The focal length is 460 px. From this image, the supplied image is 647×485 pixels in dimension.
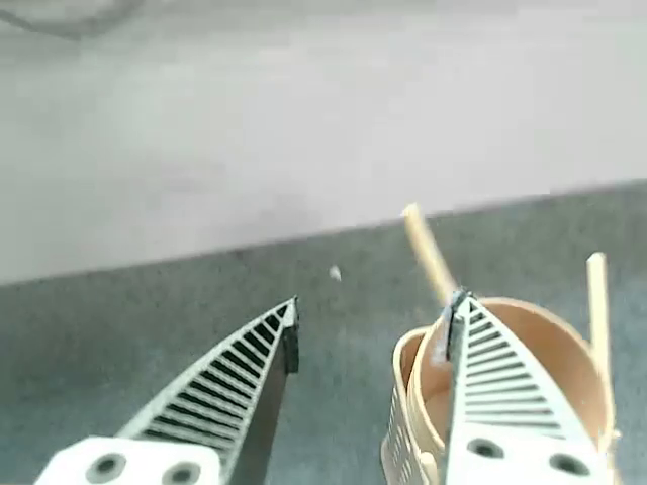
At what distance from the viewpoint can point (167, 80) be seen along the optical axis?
321mm

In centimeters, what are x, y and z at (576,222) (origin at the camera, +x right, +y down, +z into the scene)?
(24.7, -1.9, 44.7)

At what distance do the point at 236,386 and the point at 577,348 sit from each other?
150 mm

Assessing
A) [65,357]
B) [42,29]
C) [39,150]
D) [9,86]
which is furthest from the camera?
[65,357]

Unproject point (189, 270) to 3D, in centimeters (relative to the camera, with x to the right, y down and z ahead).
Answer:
(-12.7, 2.6, 43.5)

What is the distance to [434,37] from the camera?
1.062 ft

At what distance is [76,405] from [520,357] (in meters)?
0.371

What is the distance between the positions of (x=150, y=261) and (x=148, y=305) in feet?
0.162

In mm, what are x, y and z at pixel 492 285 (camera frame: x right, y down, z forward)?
(152, 38, 409)

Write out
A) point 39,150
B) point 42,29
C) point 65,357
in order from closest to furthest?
point 42,29 → point 39,150 → point 65,357

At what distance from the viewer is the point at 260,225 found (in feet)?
1.445

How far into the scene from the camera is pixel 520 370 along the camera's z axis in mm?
97

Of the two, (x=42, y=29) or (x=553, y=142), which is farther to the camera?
(x=553, y=142)

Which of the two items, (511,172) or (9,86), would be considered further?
(511,172)

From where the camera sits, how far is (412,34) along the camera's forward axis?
1.047ft

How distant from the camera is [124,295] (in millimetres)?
422

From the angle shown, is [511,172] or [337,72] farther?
[511,172]

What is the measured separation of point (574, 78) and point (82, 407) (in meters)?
0.473

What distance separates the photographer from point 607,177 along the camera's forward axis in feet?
1.532

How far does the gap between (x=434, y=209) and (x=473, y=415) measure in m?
0.392

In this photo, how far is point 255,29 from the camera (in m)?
0.301

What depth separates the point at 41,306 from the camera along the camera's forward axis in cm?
42.0

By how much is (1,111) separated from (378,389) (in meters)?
0.345
